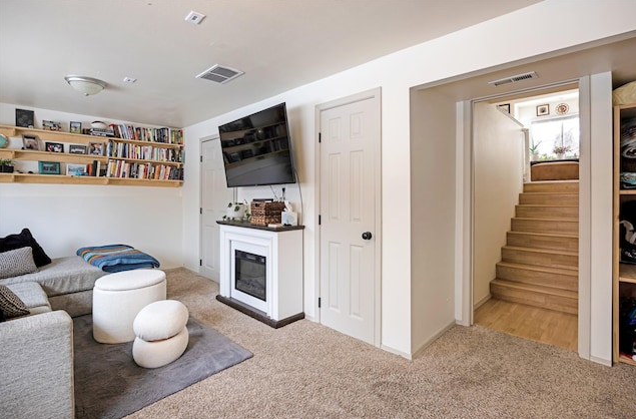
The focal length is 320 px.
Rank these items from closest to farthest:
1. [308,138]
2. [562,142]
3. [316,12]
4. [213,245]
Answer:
[316,12], [308,138], [213,245], [562,142]

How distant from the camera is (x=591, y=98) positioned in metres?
2.28

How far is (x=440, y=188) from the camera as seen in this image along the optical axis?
2798 millimetres

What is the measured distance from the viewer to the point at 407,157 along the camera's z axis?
2418 millimetres

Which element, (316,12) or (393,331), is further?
(393,331)

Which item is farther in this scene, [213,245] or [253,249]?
[213,245]

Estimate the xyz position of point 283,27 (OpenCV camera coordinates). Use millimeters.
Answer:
(-227, -1208, 2098)

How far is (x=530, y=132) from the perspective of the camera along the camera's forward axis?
684 centimetres

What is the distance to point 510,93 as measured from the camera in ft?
8.92

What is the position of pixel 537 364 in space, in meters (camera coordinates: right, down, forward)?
(1.60, 1.13, 2.29)

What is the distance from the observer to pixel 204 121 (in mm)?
4731

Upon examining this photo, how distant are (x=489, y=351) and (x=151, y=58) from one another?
3.58 meters

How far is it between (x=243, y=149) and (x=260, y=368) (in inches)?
87.2

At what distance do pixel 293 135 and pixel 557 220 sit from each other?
369 cm

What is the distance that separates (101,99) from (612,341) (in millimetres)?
5290

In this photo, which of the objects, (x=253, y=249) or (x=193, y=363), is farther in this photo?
(x=253, y=249)

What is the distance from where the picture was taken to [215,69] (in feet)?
9.12

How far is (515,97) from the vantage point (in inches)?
111

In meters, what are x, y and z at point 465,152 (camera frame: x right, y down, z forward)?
(1.40, -0.54, 3.00)

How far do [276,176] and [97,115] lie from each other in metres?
3.05

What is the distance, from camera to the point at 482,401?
6.16 feet

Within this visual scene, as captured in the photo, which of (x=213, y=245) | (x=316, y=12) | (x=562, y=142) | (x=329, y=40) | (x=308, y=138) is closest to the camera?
(x=316, y=12)

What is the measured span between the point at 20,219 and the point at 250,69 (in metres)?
3.55
